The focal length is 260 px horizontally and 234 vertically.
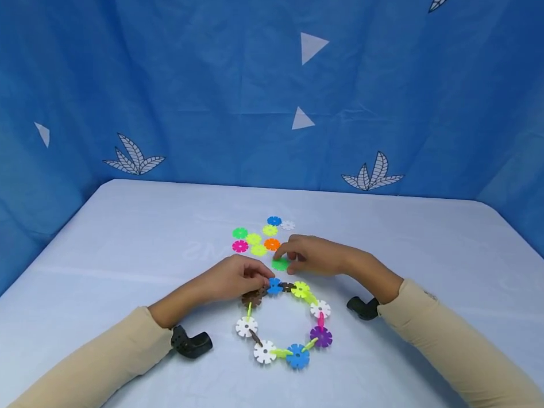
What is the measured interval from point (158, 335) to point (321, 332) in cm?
23.1

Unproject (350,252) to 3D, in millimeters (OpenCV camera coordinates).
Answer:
(122, 85, 418)

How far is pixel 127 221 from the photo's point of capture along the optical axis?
55.1 cm

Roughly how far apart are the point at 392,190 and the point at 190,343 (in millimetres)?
605

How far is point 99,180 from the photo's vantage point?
0.645m

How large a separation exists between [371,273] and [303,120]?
36.8 cm

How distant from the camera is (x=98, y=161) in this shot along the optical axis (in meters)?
0.627

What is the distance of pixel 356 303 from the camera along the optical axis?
17.09 inches

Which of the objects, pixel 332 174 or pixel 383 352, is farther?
pixel 332 174

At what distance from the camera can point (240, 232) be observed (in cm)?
56.3

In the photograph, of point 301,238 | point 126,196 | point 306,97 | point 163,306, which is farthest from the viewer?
point 126,196

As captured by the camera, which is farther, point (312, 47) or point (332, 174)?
point (332, 174)

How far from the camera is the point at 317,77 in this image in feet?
1.686

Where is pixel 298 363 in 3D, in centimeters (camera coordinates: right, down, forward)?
(3.6, 24.2, 36.4)

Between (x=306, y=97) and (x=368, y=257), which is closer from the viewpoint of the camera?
(x=368, y=257)

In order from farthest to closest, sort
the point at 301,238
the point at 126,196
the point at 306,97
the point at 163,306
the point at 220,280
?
the point at 126,196
the point at 306,97
the point at 301,238
the point at 220,280
the point at 163,306

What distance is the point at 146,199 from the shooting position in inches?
24.28

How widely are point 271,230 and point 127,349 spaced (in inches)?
13.47

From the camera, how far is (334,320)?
16.88 inches

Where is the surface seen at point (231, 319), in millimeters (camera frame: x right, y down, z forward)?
(-64, 203, 415)

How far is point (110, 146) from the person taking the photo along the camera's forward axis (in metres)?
0.611

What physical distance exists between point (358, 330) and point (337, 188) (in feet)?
1.279

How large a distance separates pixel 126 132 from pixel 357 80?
0.506 metres
